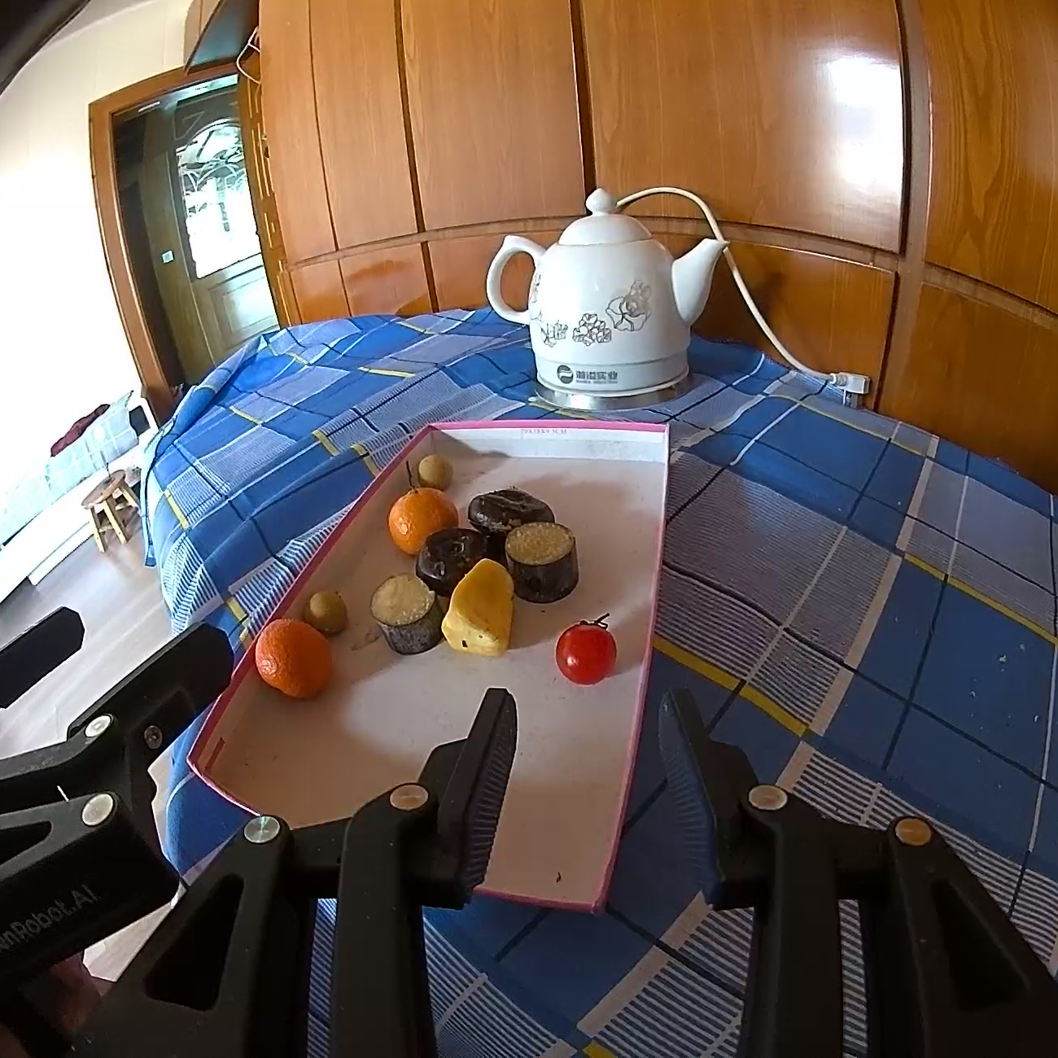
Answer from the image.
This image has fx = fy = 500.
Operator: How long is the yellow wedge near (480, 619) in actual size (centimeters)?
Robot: Around 4 cm, longest side.
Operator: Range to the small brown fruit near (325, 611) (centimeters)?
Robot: The depth is 23 cm.
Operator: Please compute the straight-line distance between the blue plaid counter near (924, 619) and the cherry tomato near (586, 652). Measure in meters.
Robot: 0.20 m or so.
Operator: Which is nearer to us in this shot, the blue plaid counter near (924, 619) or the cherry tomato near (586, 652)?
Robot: The nearer one is the cherry tomato.
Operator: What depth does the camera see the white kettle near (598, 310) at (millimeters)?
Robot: 369 mm or so.
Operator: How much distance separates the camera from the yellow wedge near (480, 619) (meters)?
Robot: About 0.21 m from the camera.
